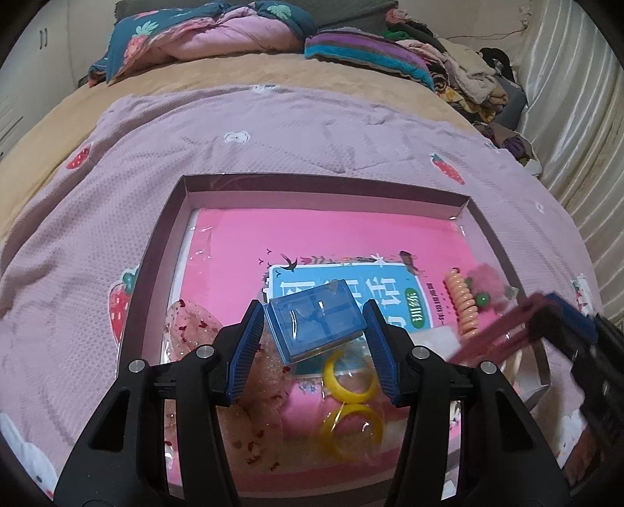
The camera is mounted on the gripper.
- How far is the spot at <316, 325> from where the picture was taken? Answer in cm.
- 10.4 centimeters, roughly.
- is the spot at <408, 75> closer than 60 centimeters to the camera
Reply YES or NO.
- NO
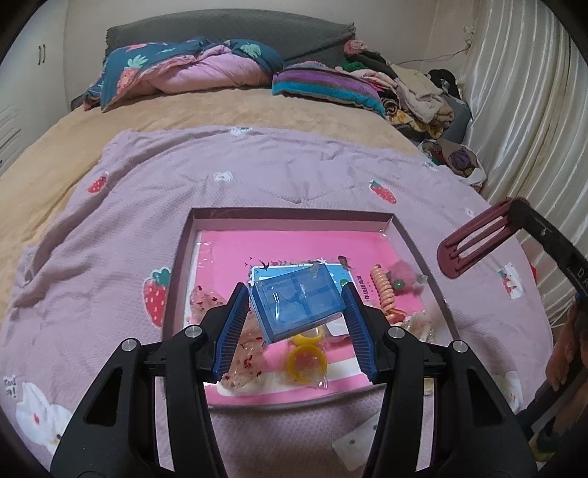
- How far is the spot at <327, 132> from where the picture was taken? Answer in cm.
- 64.7 centimeters, roughly.
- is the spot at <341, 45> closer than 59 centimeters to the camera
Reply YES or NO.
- NO
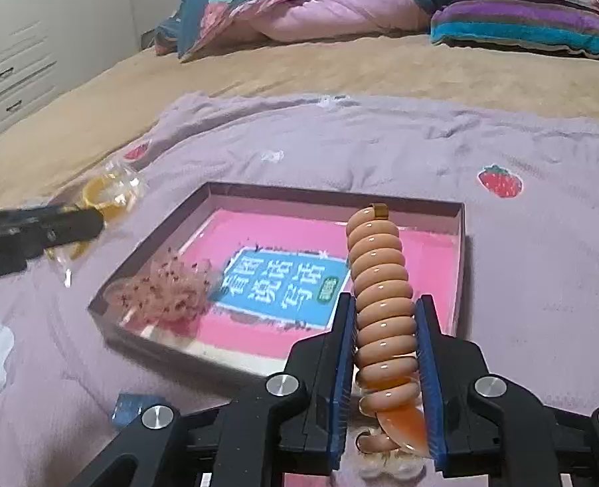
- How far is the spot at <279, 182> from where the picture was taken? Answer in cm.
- 52.0 centimeters, roughly.
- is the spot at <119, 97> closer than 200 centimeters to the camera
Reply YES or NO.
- YES
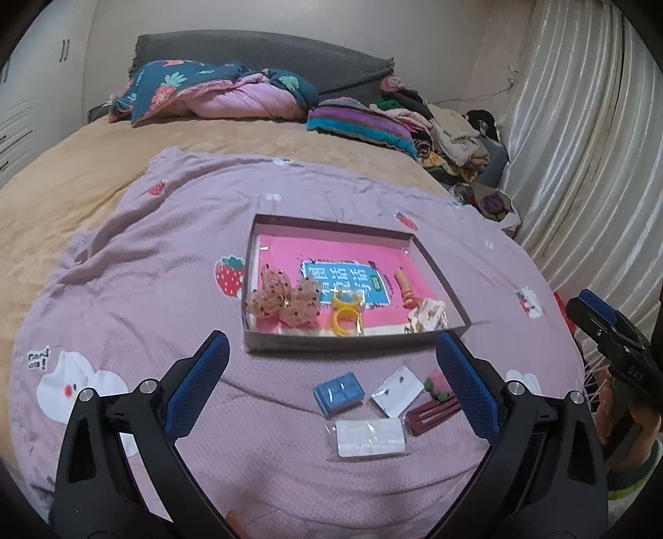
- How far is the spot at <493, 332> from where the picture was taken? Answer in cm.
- 37.2 centimeters, roughly.
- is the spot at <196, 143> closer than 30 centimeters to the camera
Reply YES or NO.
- NO
